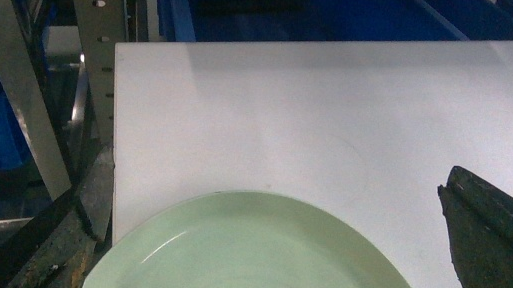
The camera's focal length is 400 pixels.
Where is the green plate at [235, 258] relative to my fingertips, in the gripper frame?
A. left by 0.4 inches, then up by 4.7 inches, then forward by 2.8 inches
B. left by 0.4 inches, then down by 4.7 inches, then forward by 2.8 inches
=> B
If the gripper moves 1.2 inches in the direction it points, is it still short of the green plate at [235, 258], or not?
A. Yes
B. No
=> A
